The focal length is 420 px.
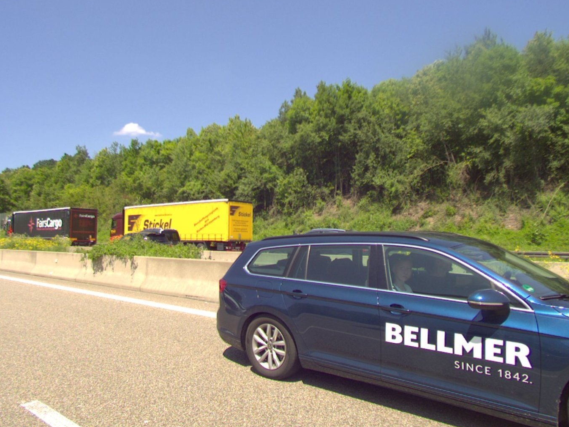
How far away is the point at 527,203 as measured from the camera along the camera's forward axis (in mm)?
31278

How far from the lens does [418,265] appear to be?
3.38 metres

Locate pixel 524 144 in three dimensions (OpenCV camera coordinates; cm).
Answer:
(1734, -484, 3161)

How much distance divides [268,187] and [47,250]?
29.2m

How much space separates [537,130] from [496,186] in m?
5.18

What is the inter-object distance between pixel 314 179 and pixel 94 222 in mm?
21971

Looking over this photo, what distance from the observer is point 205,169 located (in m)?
52.4

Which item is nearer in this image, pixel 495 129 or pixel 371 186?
pixel 495 129

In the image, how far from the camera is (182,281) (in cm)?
942

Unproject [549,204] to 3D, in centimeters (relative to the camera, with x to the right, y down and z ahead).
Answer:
(1820, -58, 2998)

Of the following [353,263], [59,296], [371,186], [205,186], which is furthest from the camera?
[205,186]

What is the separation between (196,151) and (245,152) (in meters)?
20.2

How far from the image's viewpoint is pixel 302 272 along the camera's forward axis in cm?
520

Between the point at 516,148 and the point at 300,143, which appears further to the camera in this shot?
the point at 300,143

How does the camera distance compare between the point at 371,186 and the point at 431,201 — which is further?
the point at 371,186

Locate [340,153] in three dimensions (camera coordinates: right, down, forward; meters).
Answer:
(5.67, -6.01, 43.81)

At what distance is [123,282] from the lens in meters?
10.8

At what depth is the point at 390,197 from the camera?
123 ft

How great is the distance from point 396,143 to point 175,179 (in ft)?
94.3

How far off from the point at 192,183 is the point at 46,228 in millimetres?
17936

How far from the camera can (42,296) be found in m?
9.87

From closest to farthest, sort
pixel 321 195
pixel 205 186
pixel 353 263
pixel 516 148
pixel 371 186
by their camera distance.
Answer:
pixel 353 263 < pixel 516 148 < pixel 371 186 < pixel 321 195 < pixel 205 186

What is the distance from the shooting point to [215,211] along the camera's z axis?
30545mm
